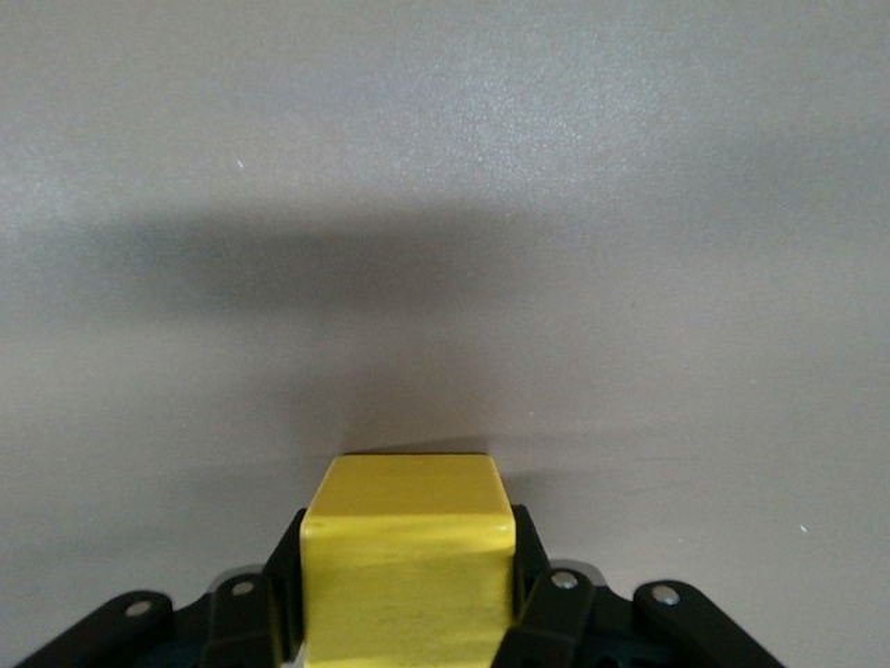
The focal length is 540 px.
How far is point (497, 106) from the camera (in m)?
0.143
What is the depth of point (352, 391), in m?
0.162
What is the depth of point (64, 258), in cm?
14.9
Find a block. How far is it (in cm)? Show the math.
Location: (406, 535)
Endpoints: (302, 560), (511, 560)
Size in the image = 511 − 302 = 209 px
Physical size ≈ 4.8 cm
Distance from the camera = focal length × physical size ÷ size in the image = 540 × 4.8 ÷ 209 = 12.4 cm
